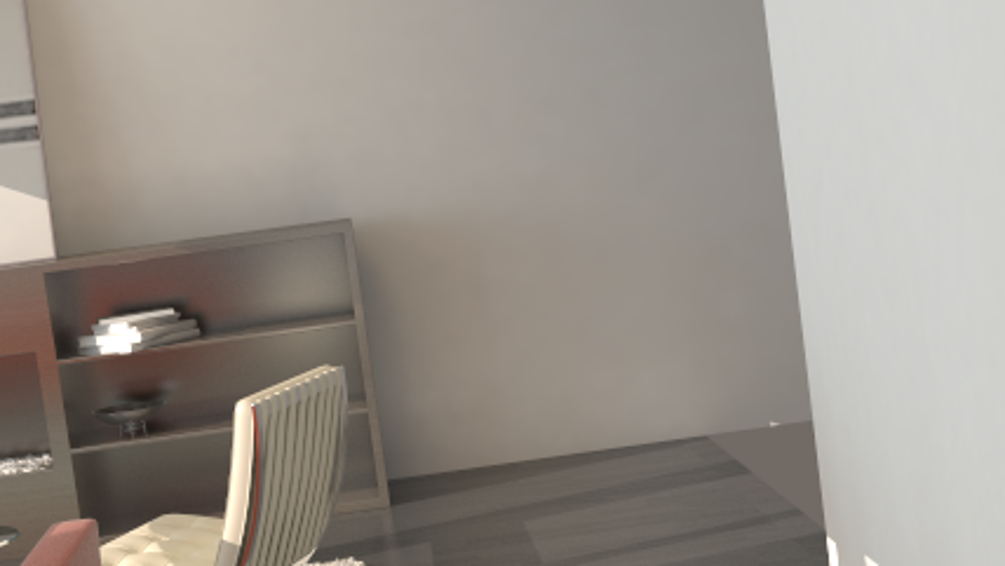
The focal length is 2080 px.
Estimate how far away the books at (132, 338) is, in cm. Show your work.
Edges: (77, 348), (201, 332)
Physical size ≈ 51.1 cm
Apparent size = √((201 − 77)² + (348 − 332)²) = 125 px
Distance = focal length × physical size / apparent size = 2080 × 51.1 / 125 = 850.3 cm
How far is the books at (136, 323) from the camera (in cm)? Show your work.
Edges: (93, 332), (181, 316)
Physical size ≈ 36.2 cm
Apparent size = √((181 − 93)² + (332 − 316)²) = 89 px
Distance = focal length × physical size / apparent size = 2080 × 36.2 / 89 = 846.0 cm
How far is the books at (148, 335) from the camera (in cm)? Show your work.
Edges: (78, 343), (202, 330)
Physical size ≈ 50.7 cm
Apparent size = √((202 − 78)² + (343 − 330)²) = 125 px
Distance = focal length × physical size / apparent size = 2080 × 50.7 / 125 = 843.6 cm
